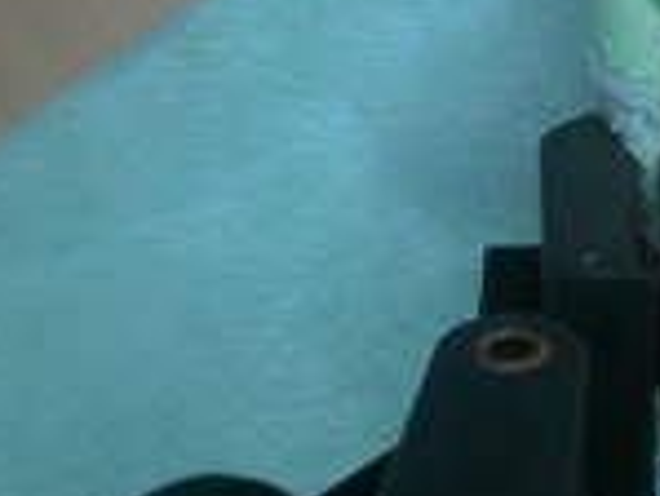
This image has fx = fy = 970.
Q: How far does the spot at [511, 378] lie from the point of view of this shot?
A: Roughly 6.8 cm from the viewpoint.
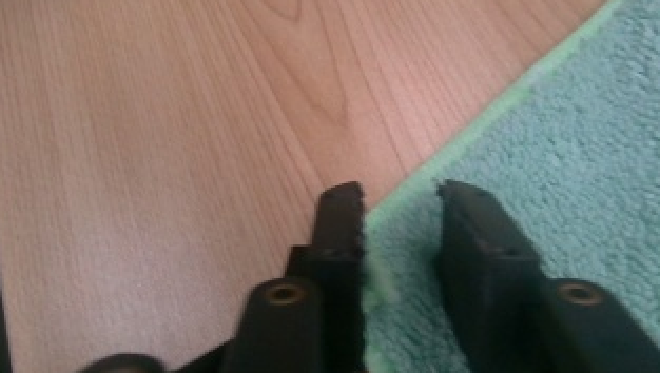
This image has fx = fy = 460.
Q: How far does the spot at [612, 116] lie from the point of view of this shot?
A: Roughly 11.9 cm from the viewpoint.
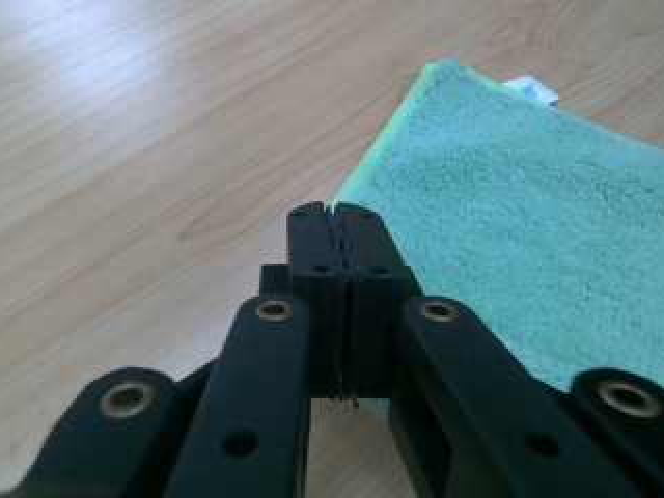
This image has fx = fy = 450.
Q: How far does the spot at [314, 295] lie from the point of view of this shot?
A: Roughly 8.9 cm from the viewpoint.
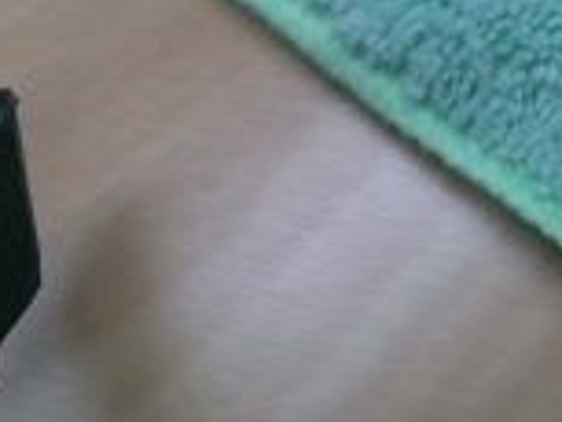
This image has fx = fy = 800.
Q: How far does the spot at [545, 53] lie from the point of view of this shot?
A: Roughly 9.2 cm from the viewpoint.
